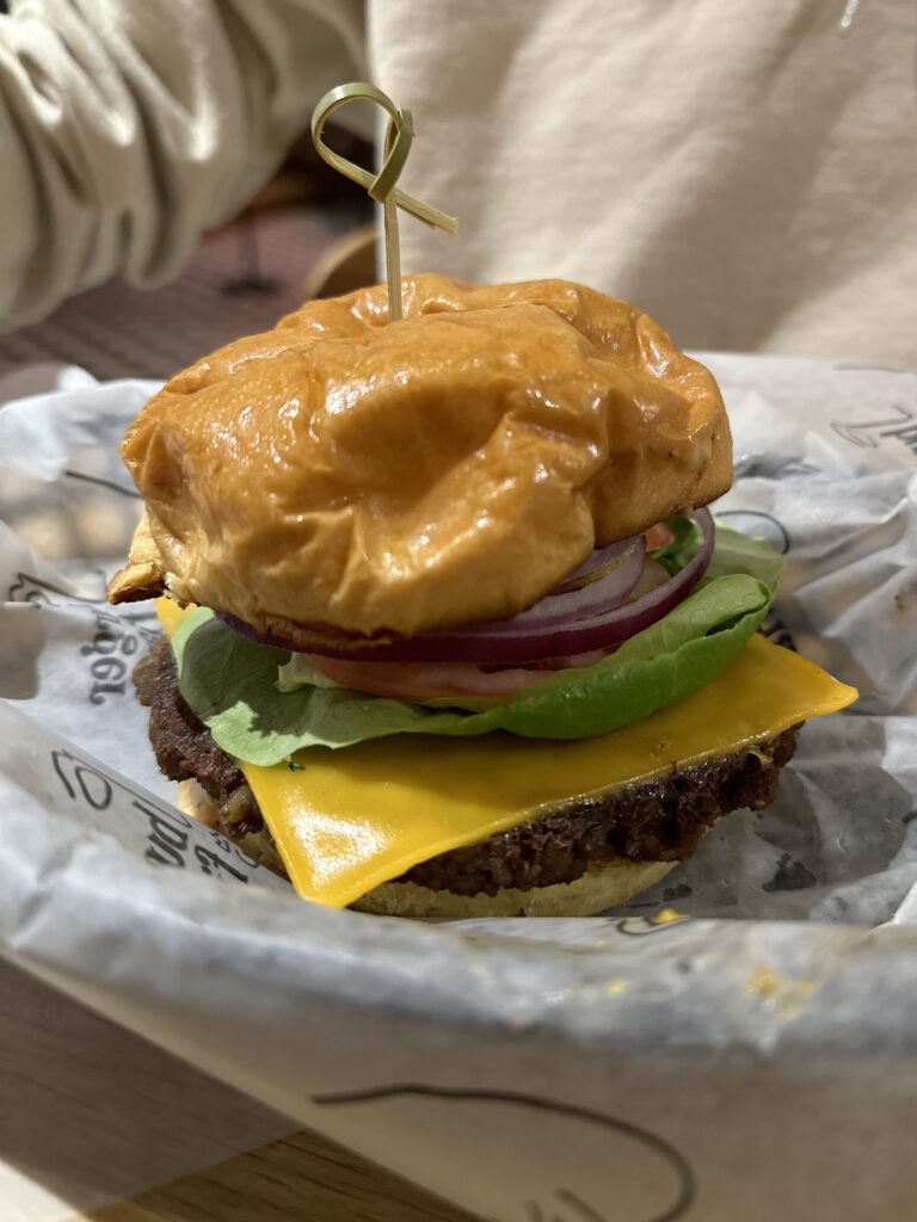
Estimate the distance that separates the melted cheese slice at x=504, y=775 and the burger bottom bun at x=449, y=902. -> approximately 1.0 inches
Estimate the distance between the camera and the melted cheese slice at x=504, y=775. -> approximately 9.5 inches
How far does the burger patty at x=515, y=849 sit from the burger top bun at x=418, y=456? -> approximately 2.6 inches
